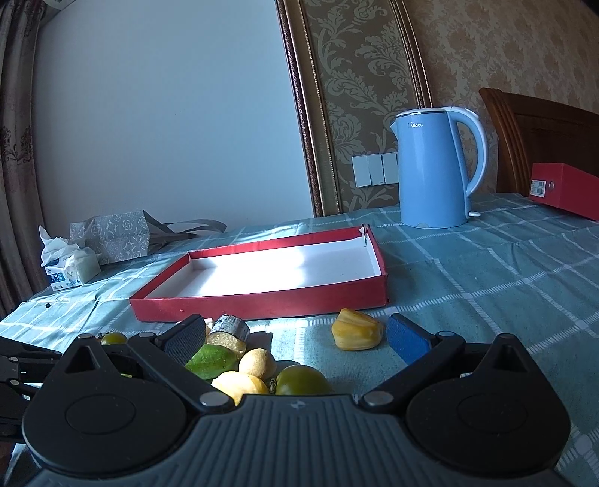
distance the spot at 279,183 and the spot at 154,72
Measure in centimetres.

The distance is about 63.2 centimetres.

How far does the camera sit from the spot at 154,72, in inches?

Estimated at 29.6 inches.

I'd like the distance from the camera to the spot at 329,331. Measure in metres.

Around 0.256 metres.

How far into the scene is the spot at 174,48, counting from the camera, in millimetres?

Looks like 721 millimetres.

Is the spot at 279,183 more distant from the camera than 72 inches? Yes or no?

No

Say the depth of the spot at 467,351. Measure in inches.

That's 3.1 inches.

